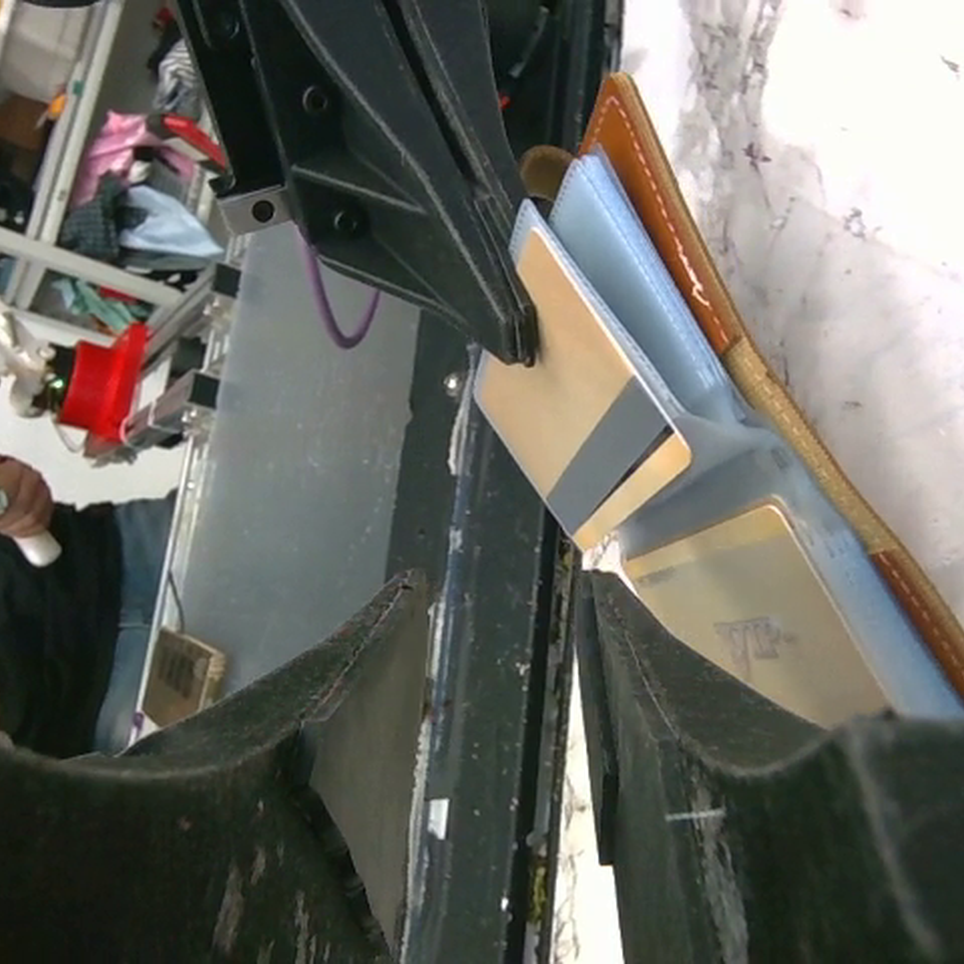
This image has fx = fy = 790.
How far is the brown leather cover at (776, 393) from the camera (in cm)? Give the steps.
Physical size ≈ 12.8 cm
Opposite edges: (599, 101), (956, 690)
Size in pixels = √((956 - 599)² + (690 - 101)²) = 689 px
Distance from the camera = focal length × physical size / size in pixels = 790 × 12.8 / 689 = 14.7 cm
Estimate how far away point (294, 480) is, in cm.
55.8
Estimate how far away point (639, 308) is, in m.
0.147
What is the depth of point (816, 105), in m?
0.262
